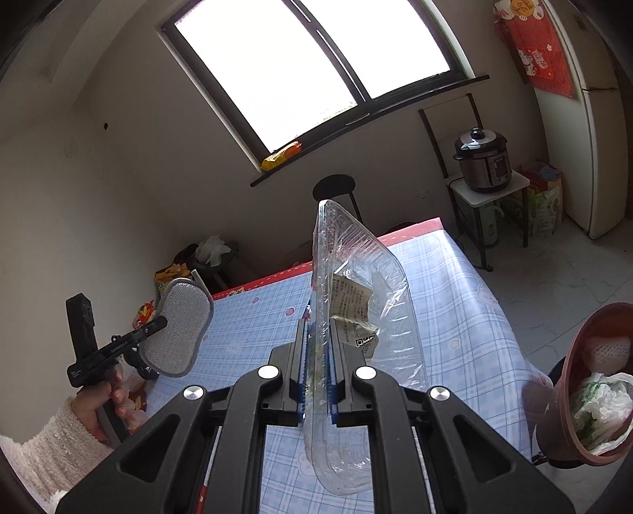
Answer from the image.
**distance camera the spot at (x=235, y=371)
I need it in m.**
About 0.524m.

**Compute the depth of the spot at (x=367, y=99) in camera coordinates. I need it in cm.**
About 113.8cm.

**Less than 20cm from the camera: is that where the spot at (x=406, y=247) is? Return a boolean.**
False

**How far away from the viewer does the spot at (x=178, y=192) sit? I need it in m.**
About 1.432m.

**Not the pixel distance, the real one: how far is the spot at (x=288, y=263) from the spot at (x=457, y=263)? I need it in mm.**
About 1311mm.

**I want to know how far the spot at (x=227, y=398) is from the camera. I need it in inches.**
About 2.7in.

